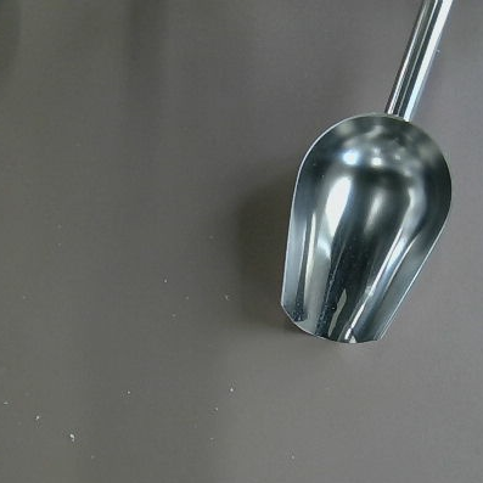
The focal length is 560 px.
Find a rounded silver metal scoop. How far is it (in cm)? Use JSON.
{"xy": [370, 209], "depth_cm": 36.2}
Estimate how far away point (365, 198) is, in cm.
36.2
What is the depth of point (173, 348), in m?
0.383
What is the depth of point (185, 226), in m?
0.386
